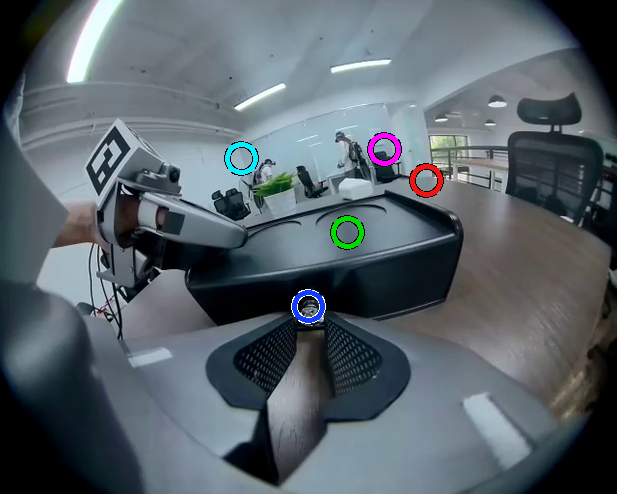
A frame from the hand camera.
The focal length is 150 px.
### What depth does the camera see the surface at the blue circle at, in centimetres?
11 cm

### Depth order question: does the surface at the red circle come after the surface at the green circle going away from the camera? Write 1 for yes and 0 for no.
1

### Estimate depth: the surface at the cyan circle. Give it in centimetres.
406 cm

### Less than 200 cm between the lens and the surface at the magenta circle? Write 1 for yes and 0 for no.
0

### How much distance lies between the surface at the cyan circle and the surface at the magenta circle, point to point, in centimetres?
421 cm

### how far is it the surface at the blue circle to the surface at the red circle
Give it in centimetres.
74 cm

